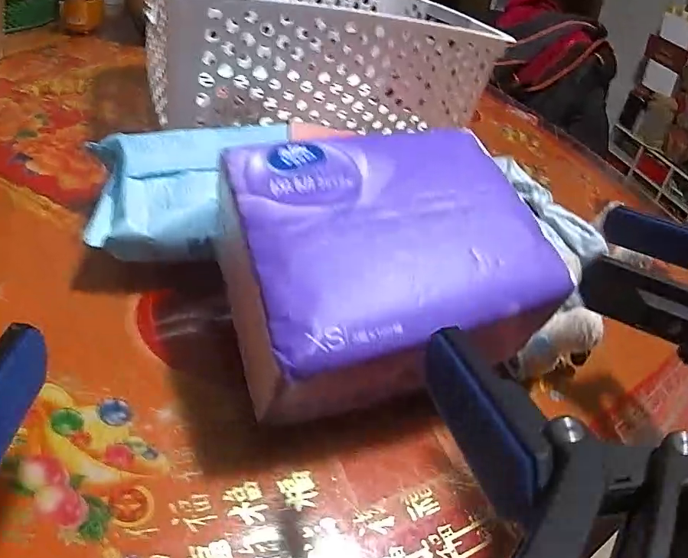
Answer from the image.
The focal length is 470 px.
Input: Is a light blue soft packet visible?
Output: Yes
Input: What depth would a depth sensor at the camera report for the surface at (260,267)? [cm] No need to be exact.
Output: Approx. 15 cm
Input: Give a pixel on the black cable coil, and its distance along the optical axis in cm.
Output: I can't find the black cable coil in this picture.
